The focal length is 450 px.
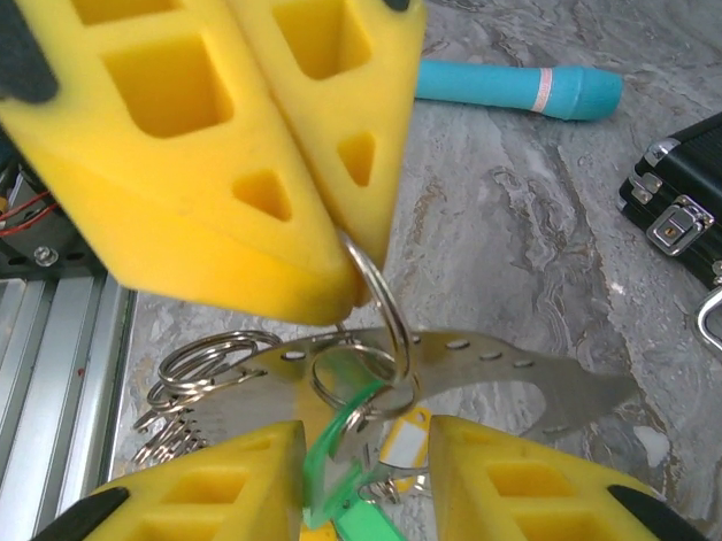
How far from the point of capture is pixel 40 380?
0.254m

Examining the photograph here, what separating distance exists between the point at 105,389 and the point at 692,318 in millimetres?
371

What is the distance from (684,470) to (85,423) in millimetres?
326

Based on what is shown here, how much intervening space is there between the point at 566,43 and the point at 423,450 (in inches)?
18.55

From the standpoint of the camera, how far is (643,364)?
275mm

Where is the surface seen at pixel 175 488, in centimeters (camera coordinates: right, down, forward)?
(-2.8, 3.3, 6.6)

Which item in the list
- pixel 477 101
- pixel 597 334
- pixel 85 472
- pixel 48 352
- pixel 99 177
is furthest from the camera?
pixel 477 101

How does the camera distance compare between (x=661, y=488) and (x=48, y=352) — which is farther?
(x=48, y=352)

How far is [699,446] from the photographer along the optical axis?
0.248 meters

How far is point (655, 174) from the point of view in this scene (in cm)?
30.2

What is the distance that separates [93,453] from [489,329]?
0.769ft

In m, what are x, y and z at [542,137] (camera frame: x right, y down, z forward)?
(0.161, -0.118, 0.395)

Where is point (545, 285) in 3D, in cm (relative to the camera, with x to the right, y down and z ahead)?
(12.6, 1.0, 30.5)

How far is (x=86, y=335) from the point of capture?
27.2 cm

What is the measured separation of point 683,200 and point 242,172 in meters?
0.332

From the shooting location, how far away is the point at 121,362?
0.866 ft

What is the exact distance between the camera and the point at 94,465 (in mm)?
230

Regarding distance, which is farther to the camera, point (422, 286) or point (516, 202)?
point (516, 202)

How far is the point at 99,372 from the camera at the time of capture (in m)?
0.258

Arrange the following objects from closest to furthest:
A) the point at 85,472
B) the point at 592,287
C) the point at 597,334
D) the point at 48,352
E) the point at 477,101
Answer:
the point at 85,472, the point at 48,352, the point at 597,334, the point at 592,287, the point at 477,101

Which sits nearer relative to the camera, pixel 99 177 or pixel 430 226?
pixel 99 177

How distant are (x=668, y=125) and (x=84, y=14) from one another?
496 millimetres

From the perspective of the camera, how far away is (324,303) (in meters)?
0.053
